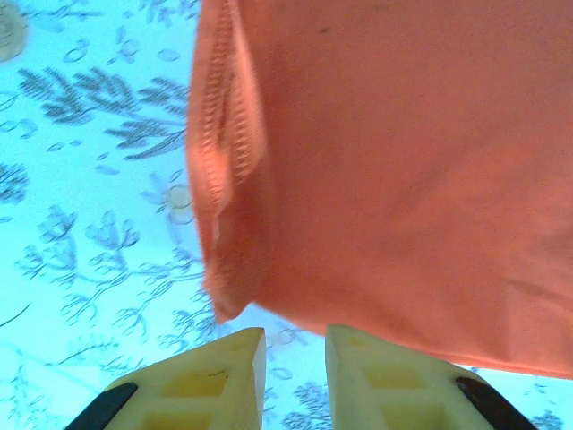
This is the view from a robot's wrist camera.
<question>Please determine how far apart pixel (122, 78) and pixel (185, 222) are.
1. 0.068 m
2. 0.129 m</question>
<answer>1. 0.068 m</answer>
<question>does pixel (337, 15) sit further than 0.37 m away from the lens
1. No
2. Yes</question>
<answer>1. No</answer>
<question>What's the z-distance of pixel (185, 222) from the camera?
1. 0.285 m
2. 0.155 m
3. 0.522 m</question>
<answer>2. 0.155 m</answer>
